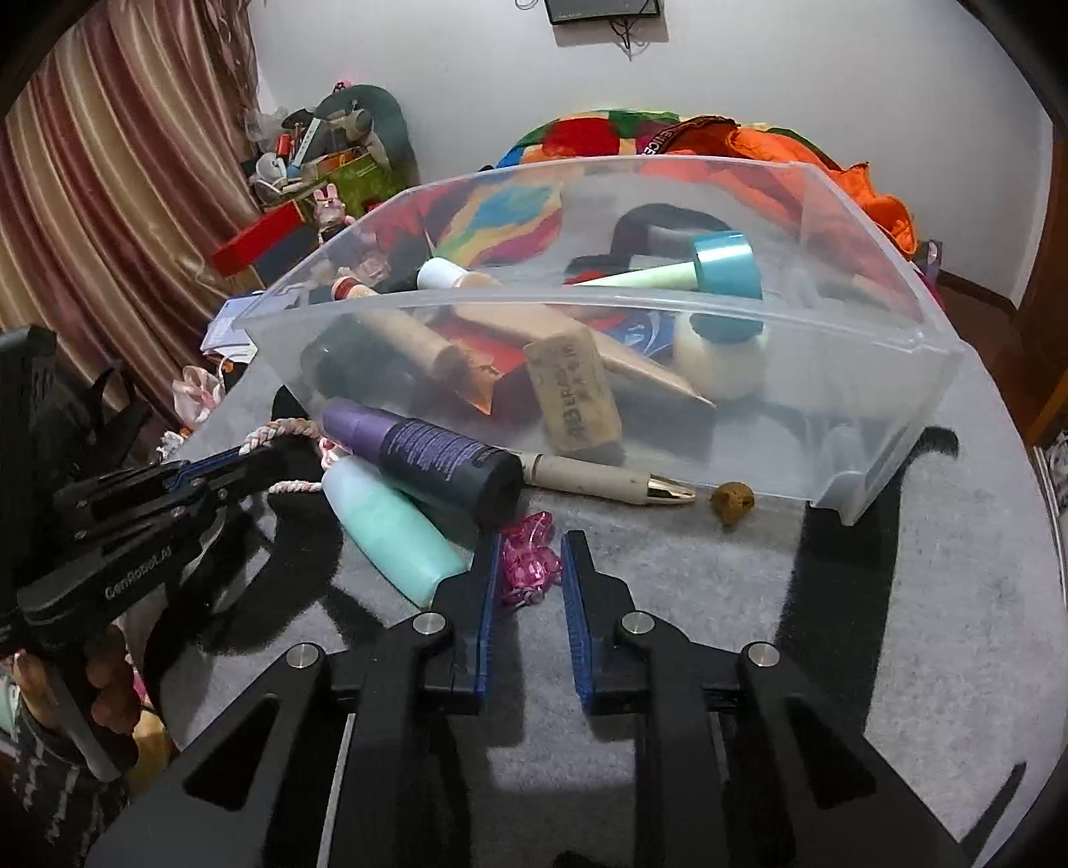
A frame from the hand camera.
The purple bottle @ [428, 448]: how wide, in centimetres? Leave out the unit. 2.3
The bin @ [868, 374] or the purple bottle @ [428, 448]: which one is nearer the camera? bin
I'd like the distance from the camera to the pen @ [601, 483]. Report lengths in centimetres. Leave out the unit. 13.3
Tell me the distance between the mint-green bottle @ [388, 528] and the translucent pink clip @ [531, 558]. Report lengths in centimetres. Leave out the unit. 4.8
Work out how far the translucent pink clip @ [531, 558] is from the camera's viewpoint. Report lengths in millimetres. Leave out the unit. 123
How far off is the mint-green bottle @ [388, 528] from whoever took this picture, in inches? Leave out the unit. 5.1
